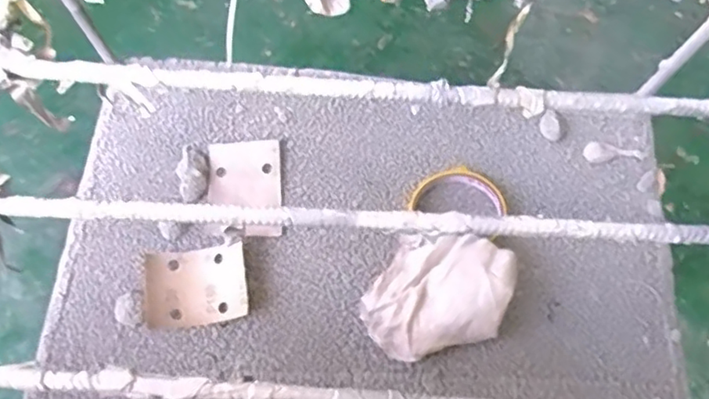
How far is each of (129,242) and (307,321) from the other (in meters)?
0.186

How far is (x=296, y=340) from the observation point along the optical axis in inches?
21.35

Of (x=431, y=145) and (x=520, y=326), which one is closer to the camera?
(x=520, y=326)

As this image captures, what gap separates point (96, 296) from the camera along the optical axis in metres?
0.557

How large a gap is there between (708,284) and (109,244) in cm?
104.1

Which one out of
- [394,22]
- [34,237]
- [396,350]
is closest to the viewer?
[396,350]

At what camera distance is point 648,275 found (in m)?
0.567

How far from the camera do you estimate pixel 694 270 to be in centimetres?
113.1

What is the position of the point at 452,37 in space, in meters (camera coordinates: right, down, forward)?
(0.220, -0.363, 1.368)

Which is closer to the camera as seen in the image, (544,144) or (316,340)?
(316,340)

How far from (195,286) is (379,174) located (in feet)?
0.672

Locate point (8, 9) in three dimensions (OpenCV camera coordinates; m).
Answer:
(-0.269, -0.148, 0.474)

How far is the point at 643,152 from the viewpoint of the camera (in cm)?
61.1

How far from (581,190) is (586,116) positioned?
0.080 m

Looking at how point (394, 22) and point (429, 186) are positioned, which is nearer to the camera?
point (429, 186)

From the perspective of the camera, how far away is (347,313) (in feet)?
1.809

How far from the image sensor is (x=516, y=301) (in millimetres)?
555

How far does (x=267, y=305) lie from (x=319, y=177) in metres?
0.134

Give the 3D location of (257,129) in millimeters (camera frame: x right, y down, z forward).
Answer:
(-99, -71, 618)

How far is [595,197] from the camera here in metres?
0.601

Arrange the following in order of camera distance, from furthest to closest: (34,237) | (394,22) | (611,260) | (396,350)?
(394,22) → (34,237) → (611,260) → (396,350)

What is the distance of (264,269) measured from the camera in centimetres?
56.6

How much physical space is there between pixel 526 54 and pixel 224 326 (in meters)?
1.058
